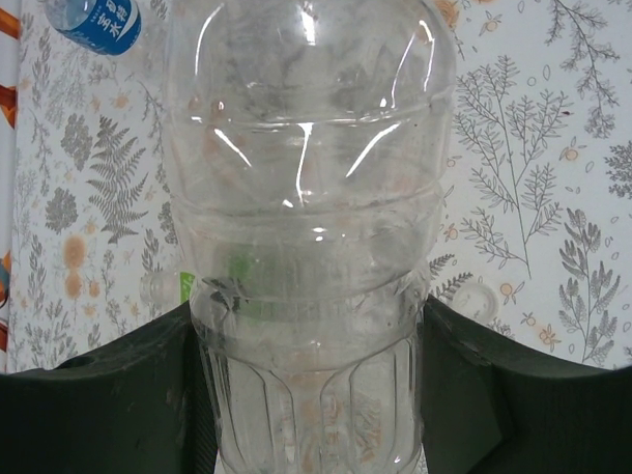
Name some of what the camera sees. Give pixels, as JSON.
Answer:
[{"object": "plain clear plastic bottle", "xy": [309, 246]}]

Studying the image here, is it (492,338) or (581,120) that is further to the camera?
(581,120)

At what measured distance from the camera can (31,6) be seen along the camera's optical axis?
1.826 feet

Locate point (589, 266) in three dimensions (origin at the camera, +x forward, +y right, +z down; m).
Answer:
(0.283, 0.192, 0.020)

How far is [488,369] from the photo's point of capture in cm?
7.0

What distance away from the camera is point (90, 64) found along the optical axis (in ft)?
1.646

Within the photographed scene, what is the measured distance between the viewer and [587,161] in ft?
0.936

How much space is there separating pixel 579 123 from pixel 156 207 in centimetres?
40.1

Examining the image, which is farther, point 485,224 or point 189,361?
point 485,224

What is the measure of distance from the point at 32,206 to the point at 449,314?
23.58 inches

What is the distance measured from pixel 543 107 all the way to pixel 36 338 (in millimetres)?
620

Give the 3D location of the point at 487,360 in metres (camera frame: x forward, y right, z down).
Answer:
(0.075, 0.032, 0.023)

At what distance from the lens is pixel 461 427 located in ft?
0.276

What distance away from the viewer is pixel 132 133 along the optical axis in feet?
1.533

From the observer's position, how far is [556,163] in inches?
11.53

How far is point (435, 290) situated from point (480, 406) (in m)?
0.260

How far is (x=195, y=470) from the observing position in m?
0.104

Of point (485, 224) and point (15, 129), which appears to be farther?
point (15, 129)
